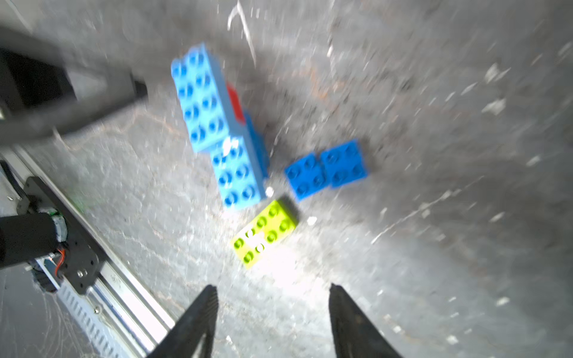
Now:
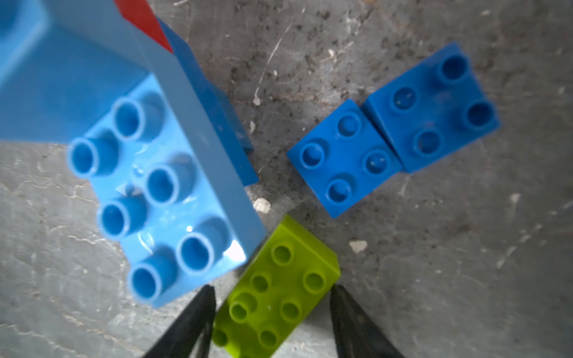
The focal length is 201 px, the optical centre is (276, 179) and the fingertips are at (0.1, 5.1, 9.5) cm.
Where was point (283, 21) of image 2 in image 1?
[294, 107]
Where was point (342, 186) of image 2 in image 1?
[303, 187]
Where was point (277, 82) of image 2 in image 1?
[287, 135]
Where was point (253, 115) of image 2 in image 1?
[273, 148]
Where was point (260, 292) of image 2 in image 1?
[258, 228]
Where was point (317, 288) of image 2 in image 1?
[286, 229]
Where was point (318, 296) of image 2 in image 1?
[286, 233]
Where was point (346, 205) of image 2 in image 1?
[303, 197]
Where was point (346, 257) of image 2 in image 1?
[305, 224]
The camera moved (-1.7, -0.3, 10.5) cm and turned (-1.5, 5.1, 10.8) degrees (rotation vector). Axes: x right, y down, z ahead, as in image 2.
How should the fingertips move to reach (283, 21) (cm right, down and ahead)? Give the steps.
Match in image 1: (294, 107)
Lens distortion: small
With the camera's turn undone = (294, 107) rotated by (1.5, -5.1, -10.8) degrees = (262, 101)
Disparity in y = 101 − 21 = 80 px
Pixels from centre = 101 − 179 = -78 px
Depth = (focal length × move down − pixels from centre × move ahead) ÷ disparity = (201 × (-0.3) − (-78) × 10.5) ÷ 80 = (-60.3 − (-819)) ÷ 80 = 758.7 ÷ 80 = 9.5 cm
Right of the camera ≈ 0.3 cm
Down from the camera ≈ -7.0 cm
Offset = (right, down, depth) − fingertips = (0.3, -7.0, 9.5) − (0.1, 5.1, 9.5) = (0.2, -12.1, 0.0) cm
If I closed now, would that point be between the fingertips? no
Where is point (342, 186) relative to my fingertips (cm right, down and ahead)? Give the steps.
Match in image 1: (303, 187)
Lens distortion: small
With the camera's turn undone = (303, 187) rotated by (1.5, -5.1, -10.8) degrees = (286, 178)
Disparity in x = 286 − 342 = -56 px
Pixels from centre = 286 − 276 = 10 px
Depth = (focal length × move right − pixels from centre × move ahead) ÷ disparity = (201 × (-1.7) − 10 × 10.5) ÷ (-56) = (-341.7 − 105) ÷ (-56) = -446.7 ÷ (-56) = 8.0 cm
Right of the camera = (x − centre x) × depth ÷ focal length = (342 − 276) × 8.0 ÷ 201 = 2.6 cm
Down from the camera = (y − centre y) × depth ÷ focal length = (186 − 179) × 8.0 ÷ 201 = 0.3 cm
Offset = (right, down, depth) − fingertips = (2.6, 0.3, 8.0) − (0.1, 5.1, 9.5) = (2.5, -4.8, -1.5) cm
If I closed now, would that point be between the fingertips? no
